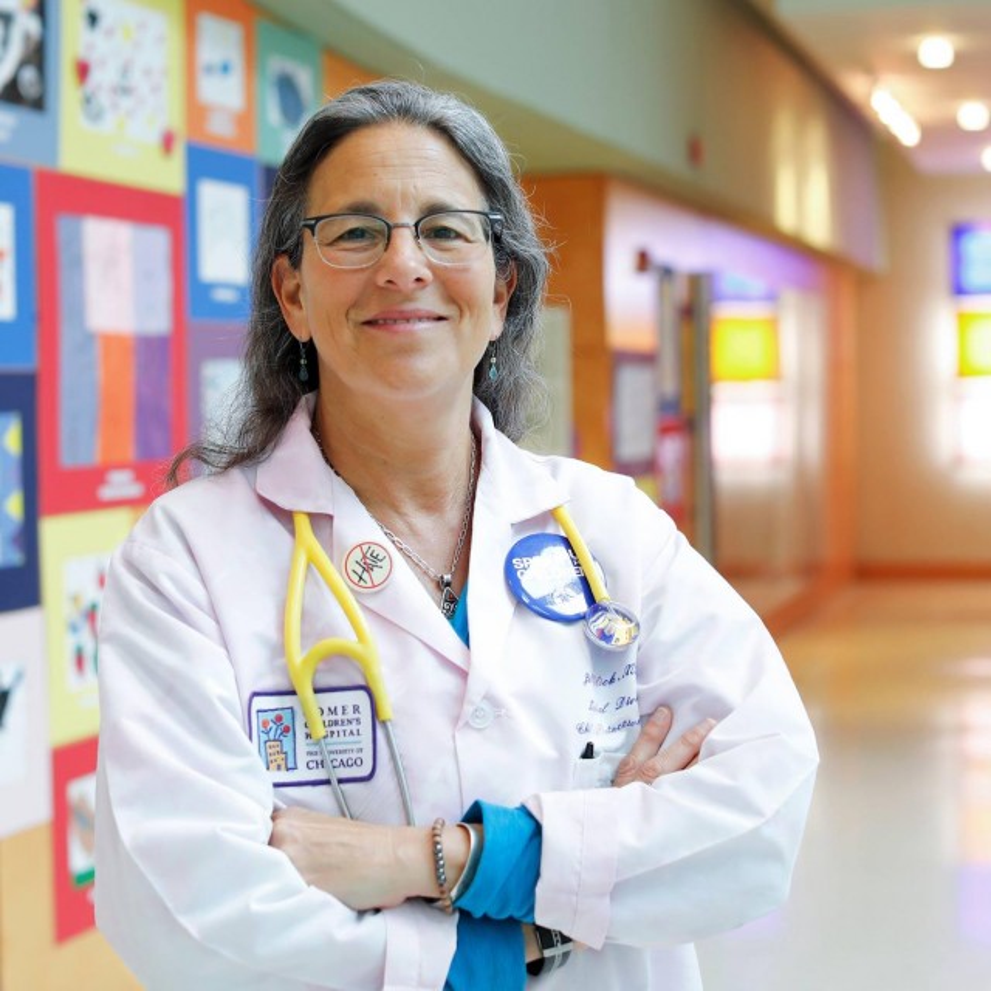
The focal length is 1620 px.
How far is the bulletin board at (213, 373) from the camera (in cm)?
467.2
